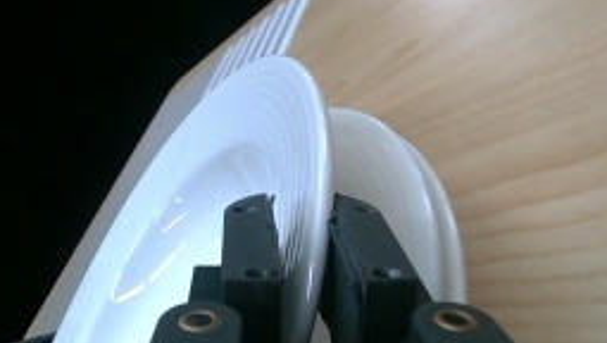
**distance camera the spot at pixel (217,77)**
22.0 in

**Which of these is closer to the viewer: the spot at pixel (501,41) or the spot at pixel (363,70)?**
the spot at pixel (501,41)

**Is the camera more than 9 in away from the spot at pixel (591,341)? Return a boolean.**
false

**The spot at pixel (205,32) and the spot at pixel (472,60): which of them is farther from the lens?**
the spot at pixel (205,32)

